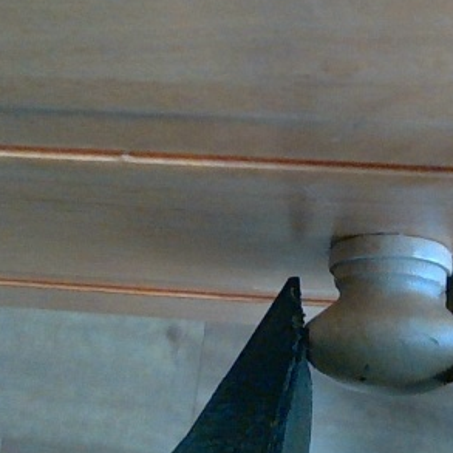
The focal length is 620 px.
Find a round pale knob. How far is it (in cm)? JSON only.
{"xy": [390, 334], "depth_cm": 8.2}
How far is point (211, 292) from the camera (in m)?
0.13
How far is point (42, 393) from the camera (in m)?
0.42
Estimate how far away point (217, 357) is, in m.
0.43
